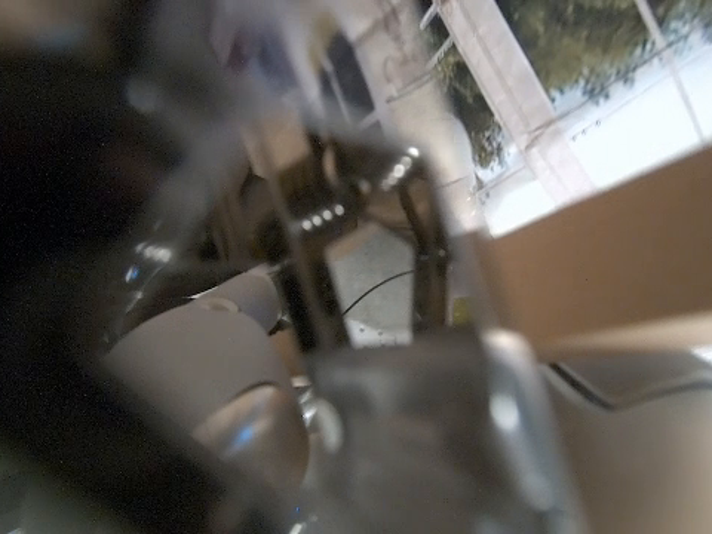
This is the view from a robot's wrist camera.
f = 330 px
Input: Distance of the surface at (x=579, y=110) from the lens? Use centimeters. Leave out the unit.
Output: 27.3
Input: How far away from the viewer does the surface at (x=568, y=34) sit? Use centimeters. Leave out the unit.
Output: 25.5
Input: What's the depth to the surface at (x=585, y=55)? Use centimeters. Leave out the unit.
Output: 25.5
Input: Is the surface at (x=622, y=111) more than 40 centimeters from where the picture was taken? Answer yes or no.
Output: no
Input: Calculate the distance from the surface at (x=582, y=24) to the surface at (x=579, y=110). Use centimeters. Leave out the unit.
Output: 5.7
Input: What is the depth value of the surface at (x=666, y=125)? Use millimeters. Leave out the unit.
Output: 257
